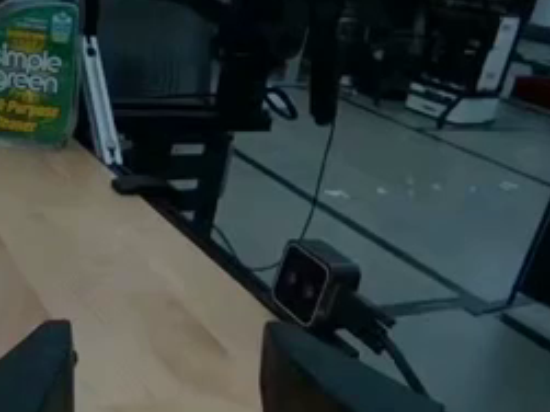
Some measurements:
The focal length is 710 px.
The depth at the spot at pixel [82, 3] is twenty-seven inches.
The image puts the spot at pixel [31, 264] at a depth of nineteen inches.
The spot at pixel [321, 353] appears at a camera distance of four inches.
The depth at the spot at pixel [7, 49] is twenty-six inches.
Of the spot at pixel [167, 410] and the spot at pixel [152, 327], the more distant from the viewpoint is the spot at pixel [152, 327].
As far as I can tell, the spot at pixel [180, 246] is twenty-two inches from the camera.
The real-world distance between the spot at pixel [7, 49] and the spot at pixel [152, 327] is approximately fourteen inches.
